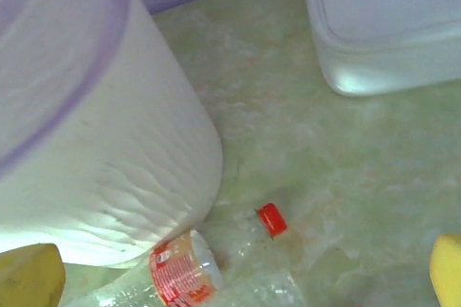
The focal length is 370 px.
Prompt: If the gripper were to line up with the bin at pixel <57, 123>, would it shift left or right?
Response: left

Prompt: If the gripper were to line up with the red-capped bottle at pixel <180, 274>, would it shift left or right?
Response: left

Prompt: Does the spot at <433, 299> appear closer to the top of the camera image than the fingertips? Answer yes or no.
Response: no

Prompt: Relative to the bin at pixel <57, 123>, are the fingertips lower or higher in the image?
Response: lower

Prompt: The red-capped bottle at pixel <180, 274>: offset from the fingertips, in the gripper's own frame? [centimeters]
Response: 5.3 centimeters left, 19.2 centimeters down, 16.5 centimeters forward

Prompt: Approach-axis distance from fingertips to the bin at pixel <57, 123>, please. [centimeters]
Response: 10.3 centimeters

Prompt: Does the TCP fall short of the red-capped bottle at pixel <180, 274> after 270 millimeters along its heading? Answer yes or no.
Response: no

